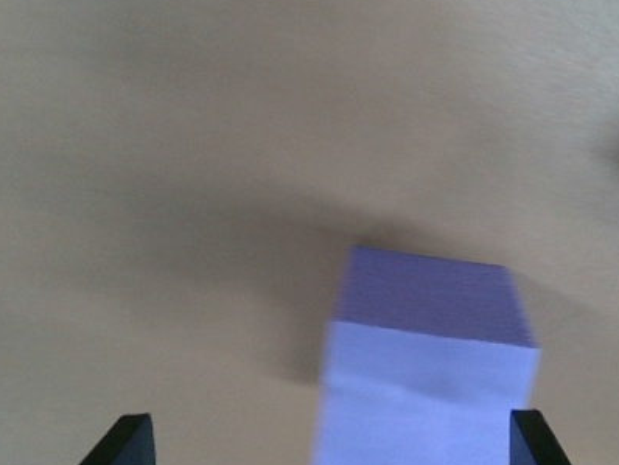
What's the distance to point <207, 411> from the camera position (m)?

Measured from the camera, point <207, 411> is 0.260 meters away.

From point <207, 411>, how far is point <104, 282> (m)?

The actual distance between point <207, 411> and point <104, 282> is close to 0.068 meters.

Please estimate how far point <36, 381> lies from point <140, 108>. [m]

The vector from point <36, 381> to point <140, 108> has a length of 0.130 meters.

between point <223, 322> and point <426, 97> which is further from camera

Looking at point <223, 322> and point <426, 97>, the one further back is point <223, 322>.

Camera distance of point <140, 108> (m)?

The photo places point <140, 108> at a depth of 0.220 meters.

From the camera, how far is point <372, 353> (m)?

From the viewpoint of this photo, point <372, 353> is 0.180 meters away.

